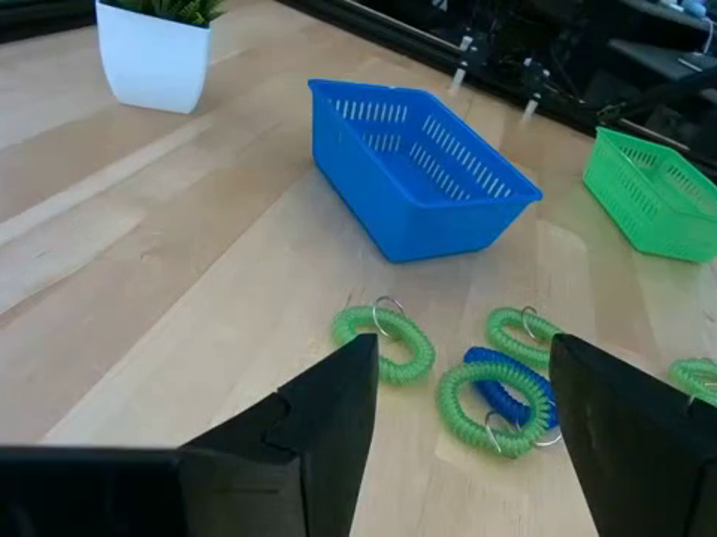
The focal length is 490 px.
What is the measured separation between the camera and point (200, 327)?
0.248m

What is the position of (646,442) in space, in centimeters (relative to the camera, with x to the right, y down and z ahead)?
(3.9, 2.4, 6.2)

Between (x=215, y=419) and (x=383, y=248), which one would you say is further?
(x=383, y=248)

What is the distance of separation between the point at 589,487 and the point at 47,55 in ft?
1.585

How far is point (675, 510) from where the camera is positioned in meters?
0.056

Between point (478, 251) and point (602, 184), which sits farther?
point (602, 184)

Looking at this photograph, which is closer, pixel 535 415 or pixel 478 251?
pixel 535 415

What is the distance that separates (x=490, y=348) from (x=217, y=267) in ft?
0.550

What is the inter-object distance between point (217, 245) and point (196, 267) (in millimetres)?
23

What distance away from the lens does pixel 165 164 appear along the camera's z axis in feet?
1.124

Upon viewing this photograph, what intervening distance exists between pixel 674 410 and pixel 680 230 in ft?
1.425

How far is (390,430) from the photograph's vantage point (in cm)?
23.0

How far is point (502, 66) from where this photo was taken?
66.6 cm

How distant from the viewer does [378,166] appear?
0.300m

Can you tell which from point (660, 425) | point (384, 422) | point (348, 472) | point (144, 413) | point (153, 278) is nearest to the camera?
point (660, 425)

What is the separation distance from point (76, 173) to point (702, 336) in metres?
0.464

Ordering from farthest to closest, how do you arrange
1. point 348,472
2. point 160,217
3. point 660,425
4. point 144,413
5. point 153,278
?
point 160,217 > point 153,278 > point 144,413 > point 348,472 > point 660,425

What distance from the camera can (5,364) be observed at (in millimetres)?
209

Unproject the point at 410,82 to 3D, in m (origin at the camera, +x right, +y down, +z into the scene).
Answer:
(0.067, -0.239, 0.619)

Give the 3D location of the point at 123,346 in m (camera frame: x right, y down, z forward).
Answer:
(-0.105, 0.035, 0.229)

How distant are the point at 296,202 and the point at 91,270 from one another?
0.139 m

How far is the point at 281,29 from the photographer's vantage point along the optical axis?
2.088ft

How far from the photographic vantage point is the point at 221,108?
16.76 inches
